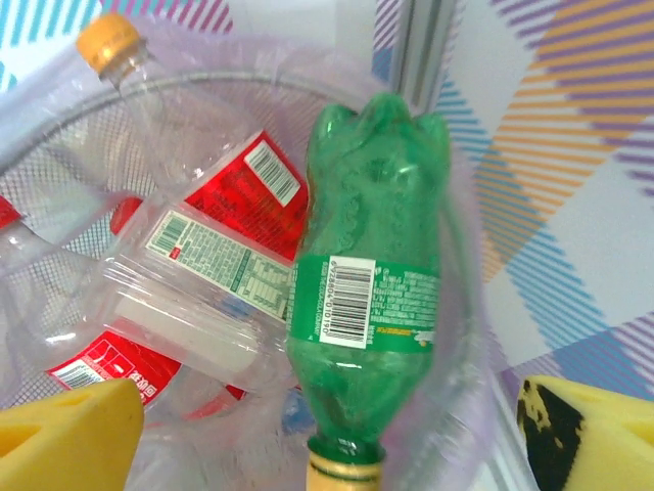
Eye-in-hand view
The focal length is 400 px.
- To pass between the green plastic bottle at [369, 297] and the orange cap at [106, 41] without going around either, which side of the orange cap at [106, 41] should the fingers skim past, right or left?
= right
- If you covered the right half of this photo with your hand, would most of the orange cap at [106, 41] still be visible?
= yes
